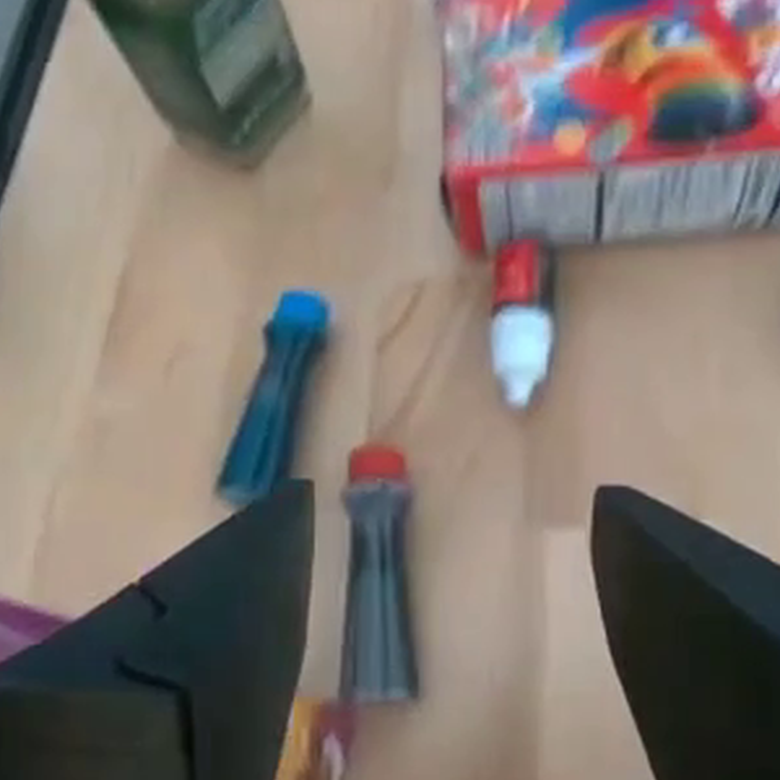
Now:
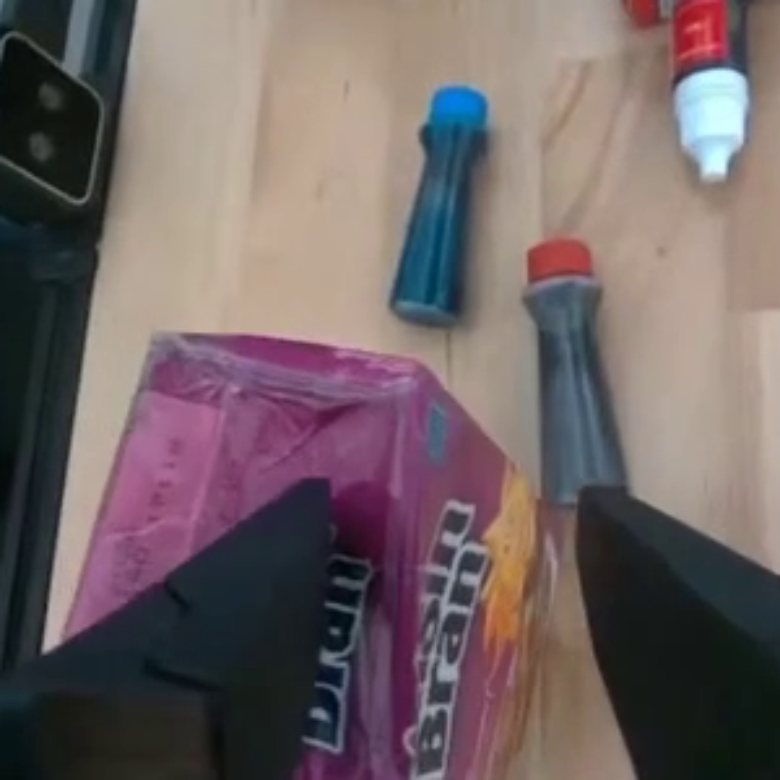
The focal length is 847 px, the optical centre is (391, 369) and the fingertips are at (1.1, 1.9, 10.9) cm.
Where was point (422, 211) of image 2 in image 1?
[257, 404]
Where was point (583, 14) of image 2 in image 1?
[424, 238]
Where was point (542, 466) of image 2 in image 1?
[342, 662]
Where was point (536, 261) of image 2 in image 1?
[356, 462]
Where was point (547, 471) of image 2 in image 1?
[346, 667]
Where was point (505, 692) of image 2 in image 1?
out of view
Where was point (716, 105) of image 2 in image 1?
[523, 340]
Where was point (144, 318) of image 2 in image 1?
out of view
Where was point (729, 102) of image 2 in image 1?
[534, 339]
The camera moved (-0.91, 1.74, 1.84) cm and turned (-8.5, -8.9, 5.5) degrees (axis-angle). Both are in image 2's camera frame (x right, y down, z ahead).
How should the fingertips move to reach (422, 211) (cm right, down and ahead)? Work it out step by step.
Same point in image 1: (257, 404)
Lens distortion: small
Corrected for the turn = (257, 404) rotated by (8.5, 8.9, -5.5) degrees = (387, 285)
Disparity in y = 285 - 211 = 74 px
Pixels from centre = 285 - 369 = -84 px
Depth = (focal length * move down - pixels from centre * move ahead) / disparity = (847 * 1.74 - (-84) * 1.84) / 74 = (1473.78 - (-154.56)) / 74 = 1628.34 / 74 = 22.0 cm
Right of the camera = (x - centre x) * depth / focal length = (422 - 391) * 22.0 / 847 = 0.8 cm
Down from the camera = (y - centre y) * depth / focal length = (211 - 369) * 22.0 / 847 = -4.1 cm
Offset = (right, down, depth) - fingertips = (0.8, -4.1, 22.0) - (1.1, 1.9, 10.9) = (-0.3, -6.0, 11.1) cm
Would the fingertips close on that exact spot? no
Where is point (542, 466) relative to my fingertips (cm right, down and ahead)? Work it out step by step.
Same point in image 1: (342, 662)
Lens distortion: small
Corrected for the turn = (342, 662) rotated by (8.5, 8.9, -5.5) degrees = (495, 525)
Disparity in y = 525 - 466 = 59 px
Pixels from centre = 525 - 369 = 156 px
Depth = (focal length * move down - pixels from centre * move ahead) / disparity = (847 * 1.74 - 156 * 1.84) / 59 = (1473.78 - 287.04) / 59 = 1186.74 / 59 = 20.1 cm
Right of the camera = (x - centre x) * depth / focal length = (542 - 391) * 20.1 / 847 = 3.6 cm
Down from the camera = (y - centre y) * depth / focal length = (466 - 369) * 20.1 / 847 = 2.3 cm
Offset = (right, down, depth) - fingertips = (3.6, 2.3, 20.1) - (1.1, 1.9, 10.9) = (2.5, 0.4, 9.2) cm
Would the fingertips close on that exact spot? no
